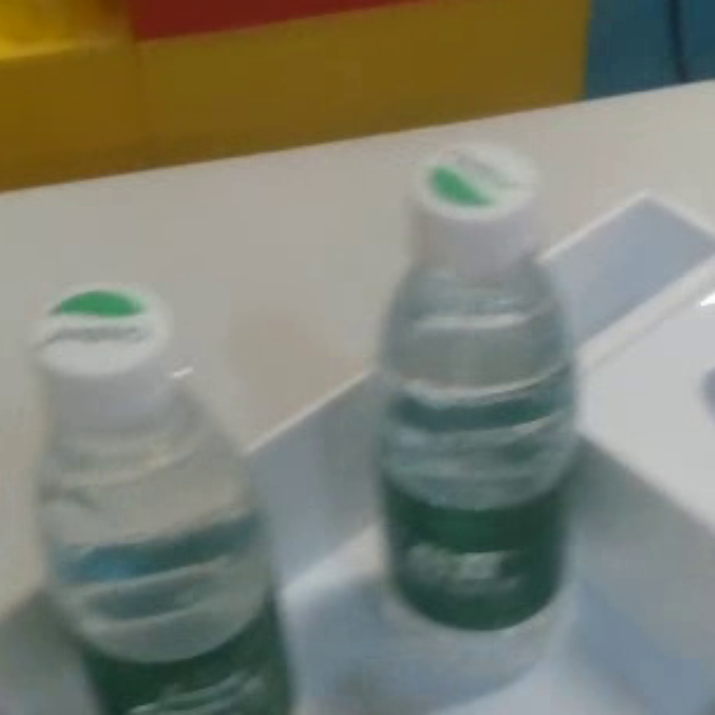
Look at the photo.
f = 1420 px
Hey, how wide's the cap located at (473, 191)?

31 mm.

